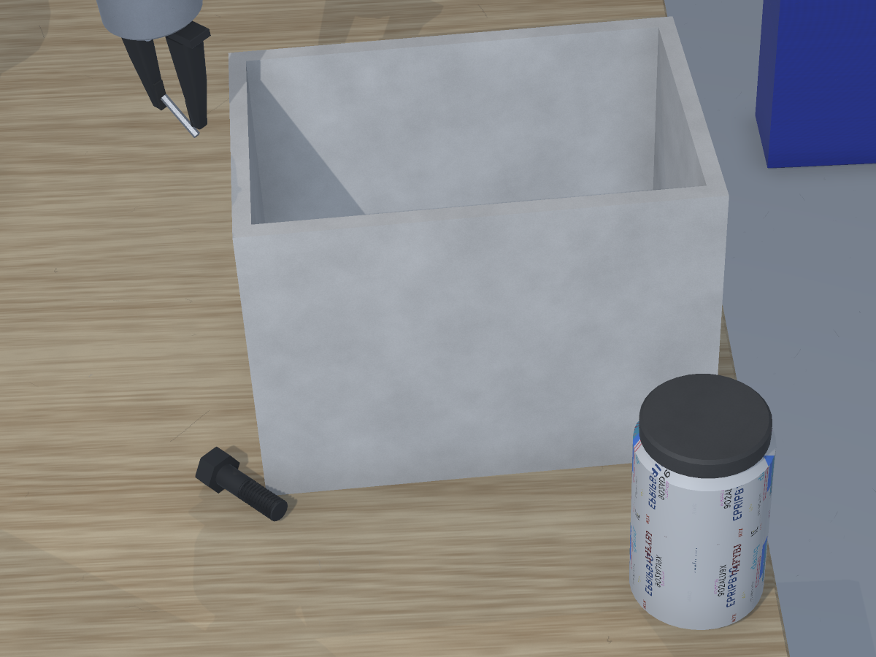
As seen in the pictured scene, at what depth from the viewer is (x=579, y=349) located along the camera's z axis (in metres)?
1.350

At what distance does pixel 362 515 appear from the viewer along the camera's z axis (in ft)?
4.578

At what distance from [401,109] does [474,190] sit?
8.8 centimetres

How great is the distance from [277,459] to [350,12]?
23.25 inches

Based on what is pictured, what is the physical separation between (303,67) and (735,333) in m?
1.424

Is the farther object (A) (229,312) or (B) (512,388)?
(A) (229,312)

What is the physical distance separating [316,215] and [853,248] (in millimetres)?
1515

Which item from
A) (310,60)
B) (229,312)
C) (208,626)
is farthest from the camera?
(229,312)

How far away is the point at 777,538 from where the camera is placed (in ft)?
8.116

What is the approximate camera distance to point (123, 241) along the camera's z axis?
1624 millimetres

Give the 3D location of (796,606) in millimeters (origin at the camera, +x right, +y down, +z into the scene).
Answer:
(405, 314, 2394)

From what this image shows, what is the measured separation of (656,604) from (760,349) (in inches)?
57.30

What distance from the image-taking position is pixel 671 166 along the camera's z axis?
141.5 centimetres

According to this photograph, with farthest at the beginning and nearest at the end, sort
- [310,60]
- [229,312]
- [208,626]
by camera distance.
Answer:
[229,312] > [310,60] > [208,626]

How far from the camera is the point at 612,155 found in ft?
4.880

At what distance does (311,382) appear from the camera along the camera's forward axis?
4.425 feet

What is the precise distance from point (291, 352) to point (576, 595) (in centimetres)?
23.5

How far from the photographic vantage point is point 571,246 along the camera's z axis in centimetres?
129.4

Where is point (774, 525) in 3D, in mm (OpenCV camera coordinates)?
(396, 231, 2490)

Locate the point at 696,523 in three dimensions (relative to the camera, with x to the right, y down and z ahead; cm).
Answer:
(15.1, 11.4, 124.1)

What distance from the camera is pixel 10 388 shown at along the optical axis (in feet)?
4.930

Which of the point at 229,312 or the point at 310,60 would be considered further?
the point at 229,312
